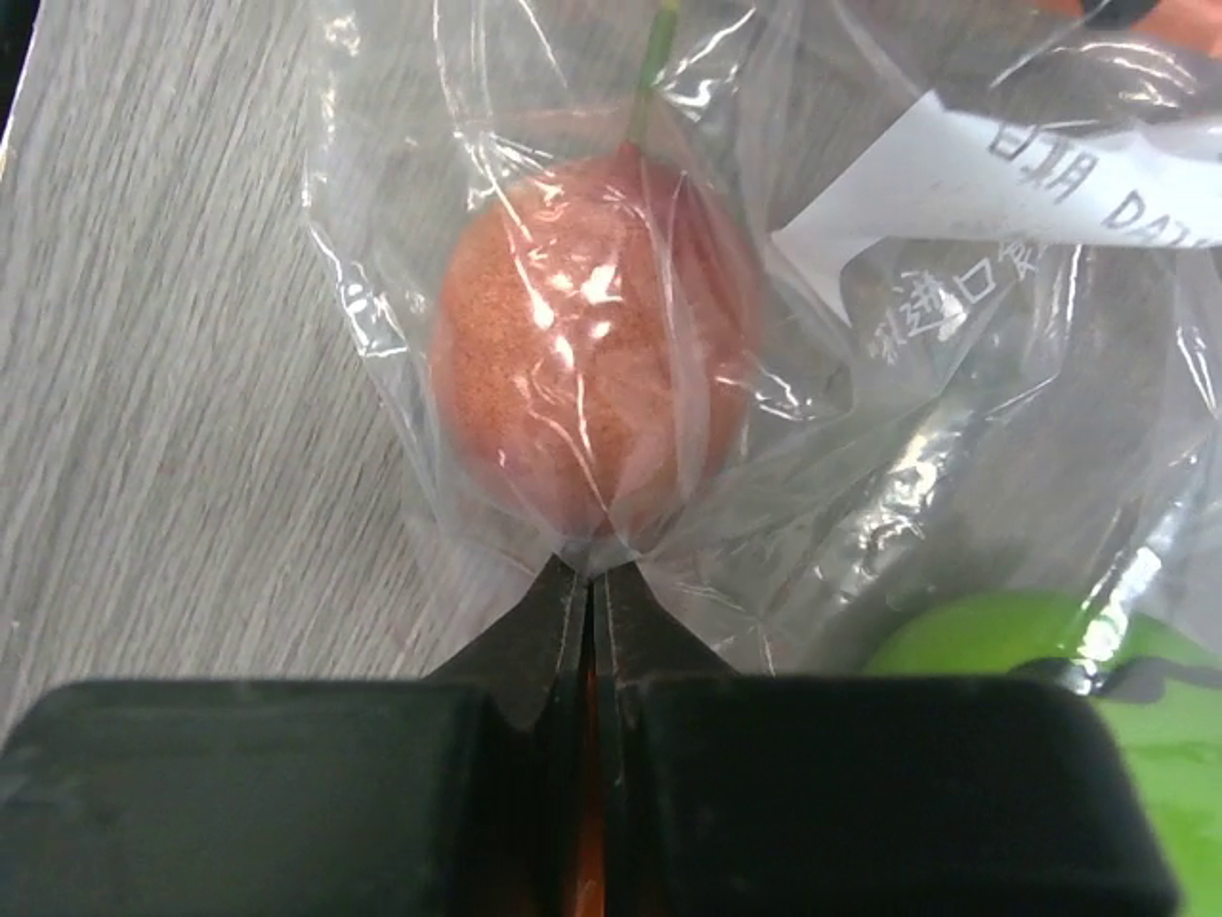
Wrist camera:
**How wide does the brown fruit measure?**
5.2 cm

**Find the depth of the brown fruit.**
11.6 cm

